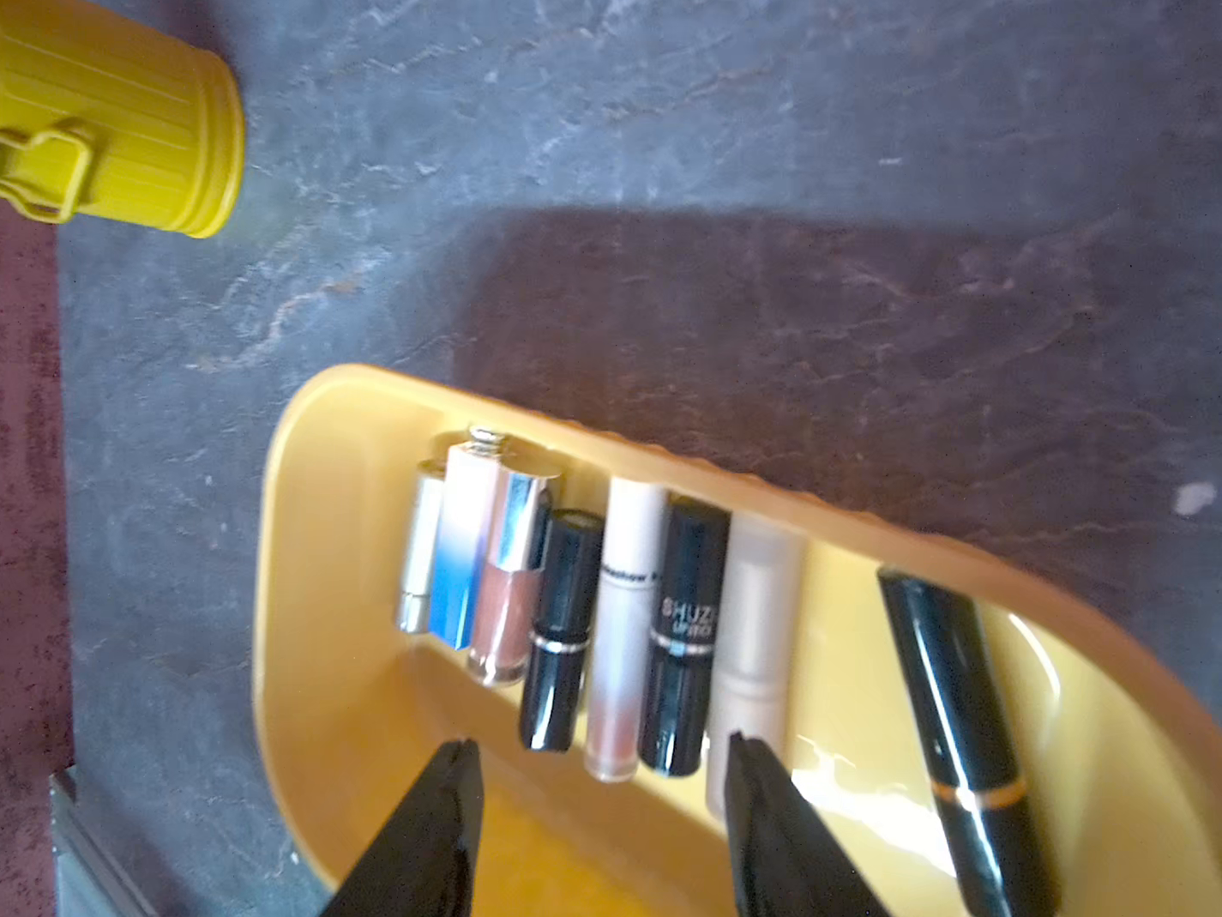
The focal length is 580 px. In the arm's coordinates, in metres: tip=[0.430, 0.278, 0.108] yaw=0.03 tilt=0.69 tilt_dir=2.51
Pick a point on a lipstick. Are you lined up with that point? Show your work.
Lipstick: at (977, 779)
Going straight down, the gripper lands at: (747, 633)
Offset right in the image: about 0.053 m
Offset up in the image: about -0.022 m
Image right, in the arm's axes = (cos(yaw), sin(yaw)) = (cos(0.03), sin(0.03)) = (1.000, 0.030)
Image up, in the arm's axes = (-sin(yaw), cos(yaw)) = (-0.030, 1.000)
Move = offset right * image right + offset up * image up = 0.053 * (1.000, 0.030) + (-0.022) * (-0.030, 1.000) = (0.054, -0.020) m
Goal = tip + move = (0.430, 0.278) + (0.054, -0.020) = (0.484, 0.258) m
Length of the move = sqrt(0.054^2 + (-0.020)^2) = 0.058 m
Lined up (within 0.02 m)? 0.058 >= 0.02, so no
